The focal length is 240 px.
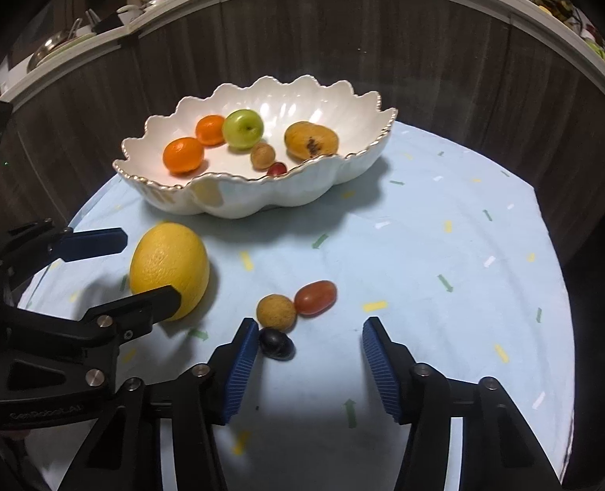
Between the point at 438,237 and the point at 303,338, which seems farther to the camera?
the point at 438,237

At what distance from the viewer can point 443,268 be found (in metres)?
0.16

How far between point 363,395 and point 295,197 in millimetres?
128

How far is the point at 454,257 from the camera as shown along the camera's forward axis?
0.537 ft

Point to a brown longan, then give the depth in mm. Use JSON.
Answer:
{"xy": [276, 311], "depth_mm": 130}

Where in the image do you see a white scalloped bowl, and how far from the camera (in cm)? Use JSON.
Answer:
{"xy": [305, 192], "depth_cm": 15.5}

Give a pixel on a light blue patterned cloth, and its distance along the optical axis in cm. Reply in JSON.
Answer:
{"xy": [444, 264], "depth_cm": 16.1}

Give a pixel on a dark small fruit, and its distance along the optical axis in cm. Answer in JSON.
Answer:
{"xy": [276, 343], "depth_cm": 11.9}

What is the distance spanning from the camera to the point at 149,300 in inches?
3.78

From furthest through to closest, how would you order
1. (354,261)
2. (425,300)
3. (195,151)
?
1. (195,151)
2. (354,261)
3. (425,300)

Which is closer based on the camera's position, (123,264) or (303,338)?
(303,338)

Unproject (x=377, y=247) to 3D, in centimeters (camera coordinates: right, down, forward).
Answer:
(5.6, 0.1, 17.5)

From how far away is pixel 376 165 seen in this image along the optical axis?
0.25 m

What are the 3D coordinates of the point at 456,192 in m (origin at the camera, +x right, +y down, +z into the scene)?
(0.161, -0.059, 0.218)

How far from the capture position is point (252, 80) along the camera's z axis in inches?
18.74

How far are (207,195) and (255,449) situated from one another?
14.5 centimetres

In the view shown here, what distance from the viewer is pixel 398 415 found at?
6.0cm

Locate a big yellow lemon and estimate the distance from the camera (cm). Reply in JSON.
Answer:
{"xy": [169, 270], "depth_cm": 11.8}

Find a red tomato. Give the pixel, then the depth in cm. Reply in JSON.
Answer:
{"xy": [315, 297], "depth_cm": 13.7}

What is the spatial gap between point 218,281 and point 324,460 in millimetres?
132

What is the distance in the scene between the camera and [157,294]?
0.10m

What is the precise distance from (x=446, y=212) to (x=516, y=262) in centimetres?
8.2

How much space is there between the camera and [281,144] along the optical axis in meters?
0.27
